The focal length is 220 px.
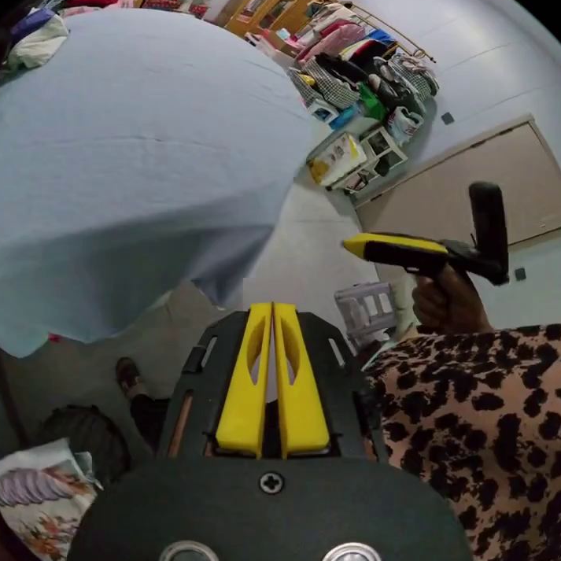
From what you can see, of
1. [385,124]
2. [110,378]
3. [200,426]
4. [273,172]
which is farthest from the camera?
[385,124]

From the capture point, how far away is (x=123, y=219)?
183 millimetres

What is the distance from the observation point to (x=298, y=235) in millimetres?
1562

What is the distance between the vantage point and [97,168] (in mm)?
163

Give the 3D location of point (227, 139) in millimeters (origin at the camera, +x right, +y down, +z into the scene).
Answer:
(-74, -208, 286)

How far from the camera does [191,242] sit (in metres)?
0.272

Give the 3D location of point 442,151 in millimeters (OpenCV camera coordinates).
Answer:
(1439, -1199, 1508)

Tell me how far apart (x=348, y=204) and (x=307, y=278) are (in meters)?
1.185

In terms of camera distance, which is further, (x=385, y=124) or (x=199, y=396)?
(x=385, y=124)

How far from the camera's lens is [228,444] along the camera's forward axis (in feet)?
0.176

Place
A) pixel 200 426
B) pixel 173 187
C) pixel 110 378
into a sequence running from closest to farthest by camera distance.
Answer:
pixel 200 426, pixel 173 187, pixel 110 378

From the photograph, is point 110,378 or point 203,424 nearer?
point 203,424

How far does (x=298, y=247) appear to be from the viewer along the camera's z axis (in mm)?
1527

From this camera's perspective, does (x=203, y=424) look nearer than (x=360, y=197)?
Yes

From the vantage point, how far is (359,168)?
1.775 meters

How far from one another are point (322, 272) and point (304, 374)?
5.137 ft

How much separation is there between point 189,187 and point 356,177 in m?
2.048

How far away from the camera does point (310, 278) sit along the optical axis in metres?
1.510

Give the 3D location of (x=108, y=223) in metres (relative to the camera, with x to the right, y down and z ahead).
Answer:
(-0.164, -0.061, 0.173)

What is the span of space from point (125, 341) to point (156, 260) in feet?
2.290

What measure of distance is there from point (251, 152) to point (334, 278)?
1.455m

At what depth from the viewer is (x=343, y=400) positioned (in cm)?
6.8
